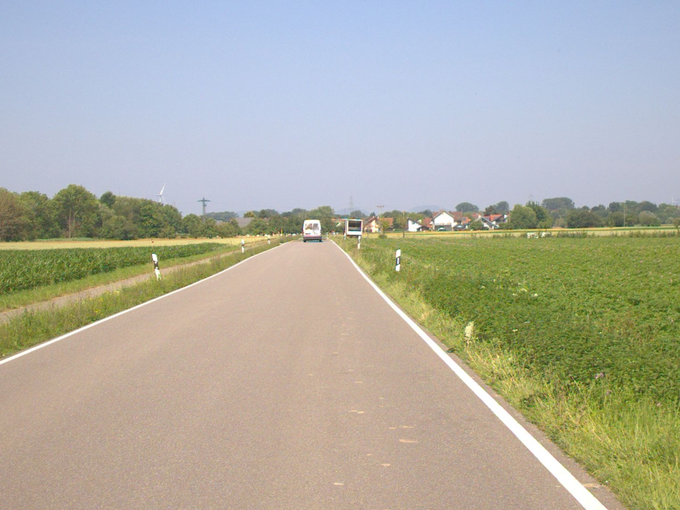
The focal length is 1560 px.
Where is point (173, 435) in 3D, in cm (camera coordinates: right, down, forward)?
(-124, 134, 1164)

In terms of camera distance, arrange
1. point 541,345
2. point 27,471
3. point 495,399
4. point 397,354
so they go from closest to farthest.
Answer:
point 27,471 → point 495,399 → point 541,345 → point 397,354

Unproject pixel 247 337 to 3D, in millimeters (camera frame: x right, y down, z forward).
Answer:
(-1318, 1174, 22130)

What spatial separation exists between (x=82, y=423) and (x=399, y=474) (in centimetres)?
381

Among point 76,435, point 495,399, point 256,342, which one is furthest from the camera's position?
point 256,342

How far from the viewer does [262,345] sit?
20.4 meters

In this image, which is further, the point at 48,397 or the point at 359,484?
the point at 48,397

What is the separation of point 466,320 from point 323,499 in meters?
15.3

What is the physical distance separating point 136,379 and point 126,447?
546 centimetres

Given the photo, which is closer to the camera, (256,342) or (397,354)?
(397,354)

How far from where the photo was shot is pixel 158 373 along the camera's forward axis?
17.0 meters

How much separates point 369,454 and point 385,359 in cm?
786

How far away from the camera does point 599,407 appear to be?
1184 cm

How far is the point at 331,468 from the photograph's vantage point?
994 cm

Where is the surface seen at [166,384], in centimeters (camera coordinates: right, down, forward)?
(-176, 131, 1576)

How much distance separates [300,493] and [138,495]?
942 mm

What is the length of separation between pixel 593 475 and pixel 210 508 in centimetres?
264

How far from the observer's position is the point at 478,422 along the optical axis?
489 inches

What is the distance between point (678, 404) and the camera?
451 inches

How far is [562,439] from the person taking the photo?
441 inches

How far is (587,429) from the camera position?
37.2 ft

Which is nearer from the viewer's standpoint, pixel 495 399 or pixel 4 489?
pixel 4 489

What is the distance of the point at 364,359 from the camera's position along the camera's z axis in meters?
18.4
